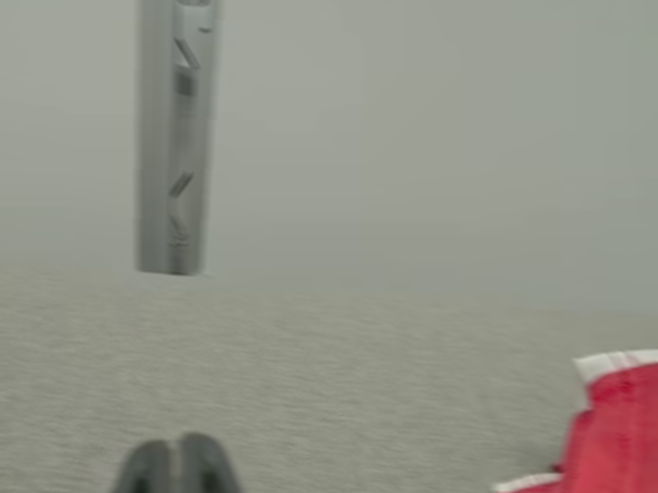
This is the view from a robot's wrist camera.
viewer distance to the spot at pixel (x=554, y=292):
77.8 centimeters
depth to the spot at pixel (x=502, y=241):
75.9 centimeters
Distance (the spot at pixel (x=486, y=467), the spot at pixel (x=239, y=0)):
48.2 centimeters
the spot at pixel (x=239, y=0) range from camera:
66.2 centimeters
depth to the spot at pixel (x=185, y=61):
67.7 centimeters
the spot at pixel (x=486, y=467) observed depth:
29.9 centimeters
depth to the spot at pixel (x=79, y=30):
65.2 centimeters
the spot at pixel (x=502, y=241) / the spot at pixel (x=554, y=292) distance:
7.4 centimeters
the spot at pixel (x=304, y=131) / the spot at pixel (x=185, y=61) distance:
12.2 centimeters
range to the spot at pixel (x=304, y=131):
70.8 centimeters
